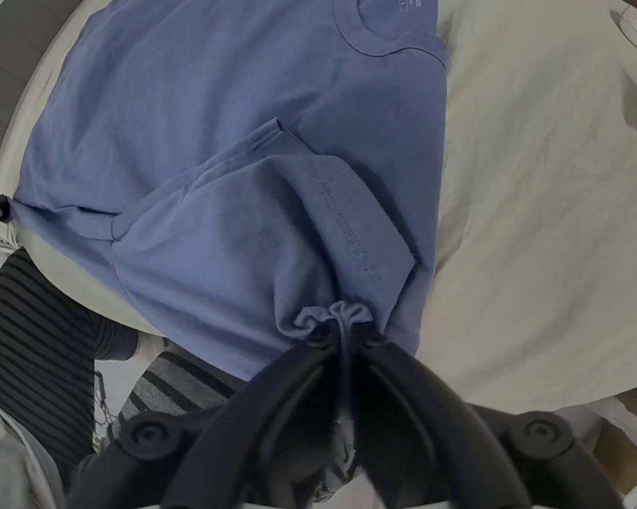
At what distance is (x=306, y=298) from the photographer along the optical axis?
0.122 m

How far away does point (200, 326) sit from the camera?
142 mm

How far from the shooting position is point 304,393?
73 millimetres

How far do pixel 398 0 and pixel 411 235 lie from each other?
174mm

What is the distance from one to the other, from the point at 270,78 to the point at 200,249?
0.116 meters

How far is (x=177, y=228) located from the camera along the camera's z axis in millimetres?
142

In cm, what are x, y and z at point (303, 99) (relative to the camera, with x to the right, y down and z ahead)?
(-1.0, -9.1, 14.2)

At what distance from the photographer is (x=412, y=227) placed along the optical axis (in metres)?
0.125

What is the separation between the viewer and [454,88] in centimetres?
12.2

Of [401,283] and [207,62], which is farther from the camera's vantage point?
[207,62]

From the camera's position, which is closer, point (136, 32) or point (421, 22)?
point (421, 22)

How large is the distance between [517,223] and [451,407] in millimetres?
103

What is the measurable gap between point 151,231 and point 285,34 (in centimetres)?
16.3

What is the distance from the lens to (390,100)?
0.128 m

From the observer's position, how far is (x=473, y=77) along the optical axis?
0.392ft

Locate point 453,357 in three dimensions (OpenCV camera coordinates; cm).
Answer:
(6.4, 5.3, 11.8)

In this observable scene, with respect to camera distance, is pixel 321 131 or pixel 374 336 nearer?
pixel 374 336

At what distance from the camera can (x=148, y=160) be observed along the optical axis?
0.174 metres

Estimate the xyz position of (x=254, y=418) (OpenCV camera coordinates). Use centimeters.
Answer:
(-1.6, 4.1, 5.9)

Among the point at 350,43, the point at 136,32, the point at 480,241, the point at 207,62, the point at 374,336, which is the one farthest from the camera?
the point at 136,32

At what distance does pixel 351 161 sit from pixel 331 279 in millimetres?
61

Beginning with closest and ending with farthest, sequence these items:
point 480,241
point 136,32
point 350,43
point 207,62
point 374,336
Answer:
point 374,336, point 480,241, point 350,43, point 207,62, point 136,32
